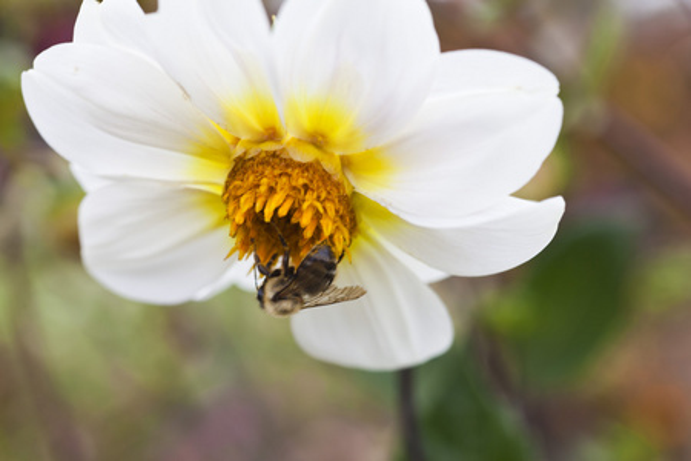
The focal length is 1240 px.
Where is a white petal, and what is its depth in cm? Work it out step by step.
Pixel: (459, 154)
Edges: (361, 192), (561, 114)
Apparent span = sqrt((561 - 361)**2 + (192 - 114)**2) = 215 px
Actual span ~ 3.2 cm
Distance = focal length * actual span / apparent span = 1240 * 3.2 / 215 = 18.5 cm
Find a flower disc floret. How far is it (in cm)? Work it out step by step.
Pixel: (286, 206)
Edges: (223, 192), (355, 222)
Apparent span = sqrt((355 - 223)**2 + (222 - 192)**2) = 135 px
Actual span ~ 2.2 cm
Distance = focal length * actual span / apparent span = 1240 * 2.2 / 135 = 20.2 cm
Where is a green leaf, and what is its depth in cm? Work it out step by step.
Pixel: (567, 305)
Edges: (521, 375), (619, 226)
Apparent span = sqrt((619 - 521)**2 + (375 - 226)**2) = 178 px
Actual span ~ 4.5 cm
Distance = focal length * actual span / apparent span = 1240 * 4.5 / 178 = 31.3 cm
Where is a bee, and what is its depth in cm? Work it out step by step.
Pixel: (303, 283)
Edges: (257, 289), (364, 289)
Apparent span = 364 - 257 = 107 px
Actual span ~ 1.7 cm
Distance = focal length * actual span / apparent span = 1240 * 1.7 / 107 = 19.7 cm
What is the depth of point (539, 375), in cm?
32.0
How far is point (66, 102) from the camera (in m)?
0.19
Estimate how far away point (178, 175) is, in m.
0.20
